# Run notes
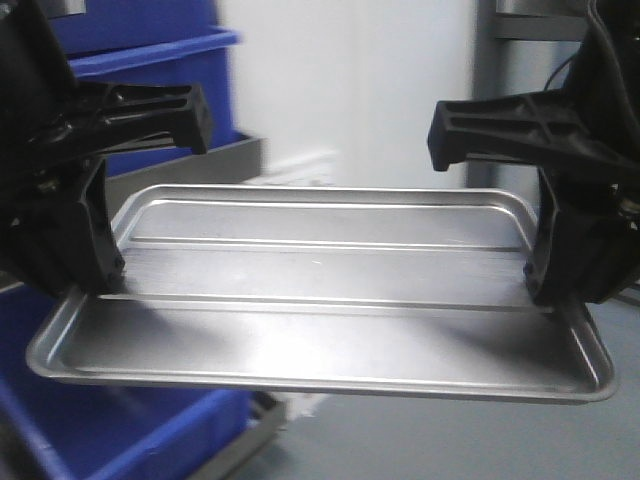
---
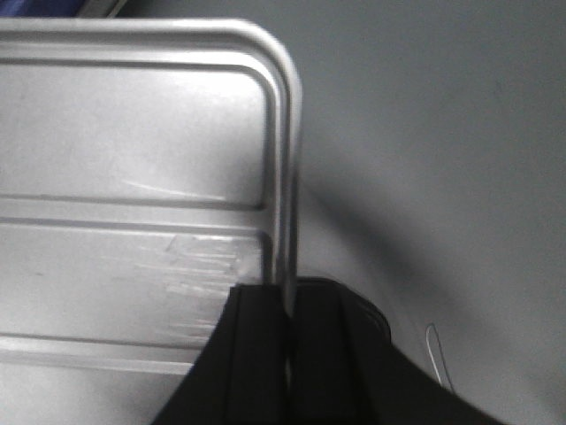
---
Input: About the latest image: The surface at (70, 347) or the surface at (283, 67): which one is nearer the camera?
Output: Going with the surface at (283, 67).
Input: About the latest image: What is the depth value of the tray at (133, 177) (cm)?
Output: The depth is 12.8 centimetres.
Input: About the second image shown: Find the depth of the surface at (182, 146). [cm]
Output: The depth is 12.5 centimetres.
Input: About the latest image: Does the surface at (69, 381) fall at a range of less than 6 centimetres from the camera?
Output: no
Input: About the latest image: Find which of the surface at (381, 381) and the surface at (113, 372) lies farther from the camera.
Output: That's the surface at (113, 372).
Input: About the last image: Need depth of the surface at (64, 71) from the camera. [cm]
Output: It's 12.2 centimetres away.
